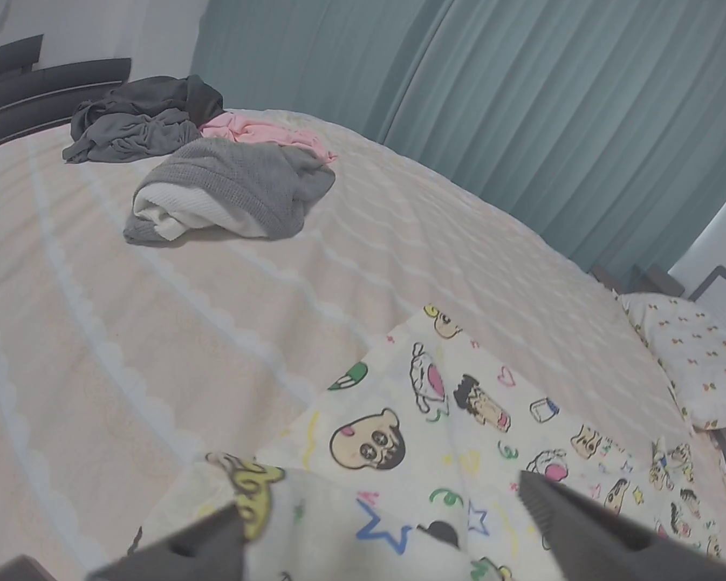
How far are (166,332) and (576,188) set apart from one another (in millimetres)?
1592

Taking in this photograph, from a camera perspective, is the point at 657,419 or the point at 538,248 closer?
the point at 657,419

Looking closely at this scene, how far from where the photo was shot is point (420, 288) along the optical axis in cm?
32.3

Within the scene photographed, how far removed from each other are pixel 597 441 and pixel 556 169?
137.7 cm

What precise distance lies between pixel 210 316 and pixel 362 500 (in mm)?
164

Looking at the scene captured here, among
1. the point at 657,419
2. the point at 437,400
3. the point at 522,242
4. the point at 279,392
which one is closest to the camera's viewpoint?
the point at 279,392

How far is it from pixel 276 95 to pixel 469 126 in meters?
1.12

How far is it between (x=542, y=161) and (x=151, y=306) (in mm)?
1526

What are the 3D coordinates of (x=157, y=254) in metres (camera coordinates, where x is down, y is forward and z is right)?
(-0.039, 0.236, -0.190)

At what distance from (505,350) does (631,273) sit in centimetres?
156.8

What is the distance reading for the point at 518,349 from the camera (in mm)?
299

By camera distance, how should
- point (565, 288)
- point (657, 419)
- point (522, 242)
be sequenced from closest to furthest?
point (657, 419)
point (565, 288)
point (522, 242)

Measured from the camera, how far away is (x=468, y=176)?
132.5cm

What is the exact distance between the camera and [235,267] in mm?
255

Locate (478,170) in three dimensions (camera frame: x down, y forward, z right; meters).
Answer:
(-0.621, 1.294, 0.553)

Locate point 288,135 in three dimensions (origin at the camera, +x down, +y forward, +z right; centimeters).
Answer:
(-30.5, 52.5, -15.2)

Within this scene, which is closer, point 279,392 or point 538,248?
point 279,392

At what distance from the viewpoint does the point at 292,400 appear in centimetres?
16.8

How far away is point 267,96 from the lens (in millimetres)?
1540

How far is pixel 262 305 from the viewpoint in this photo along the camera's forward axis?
22.5cm

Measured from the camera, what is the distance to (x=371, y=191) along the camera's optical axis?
561mm

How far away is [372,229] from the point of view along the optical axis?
0.41 m

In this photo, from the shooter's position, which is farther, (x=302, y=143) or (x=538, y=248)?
(x=538, y=248)
